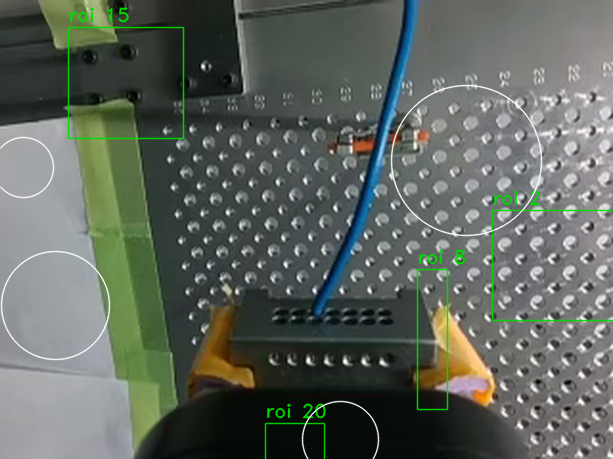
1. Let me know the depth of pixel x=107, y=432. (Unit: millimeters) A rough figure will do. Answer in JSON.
{"estimate_mm": 491}
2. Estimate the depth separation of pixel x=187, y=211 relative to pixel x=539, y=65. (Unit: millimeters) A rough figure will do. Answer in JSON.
{"estimate_mm": 75}
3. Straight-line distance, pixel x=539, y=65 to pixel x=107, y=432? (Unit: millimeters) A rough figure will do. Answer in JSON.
{"estimate_mm": 435}
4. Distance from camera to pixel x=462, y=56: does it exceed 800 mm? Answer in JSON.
{"estimate": false}
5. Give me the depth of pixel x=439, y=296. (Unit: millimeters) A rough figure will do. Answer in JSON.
{"estimate_mm": 397}
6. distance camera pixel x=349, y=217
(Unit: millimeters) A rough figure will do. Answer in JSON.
{"estimate_mm": 401}
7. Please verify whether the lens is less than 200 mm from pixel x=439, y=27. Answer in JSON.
{"estimate": false}
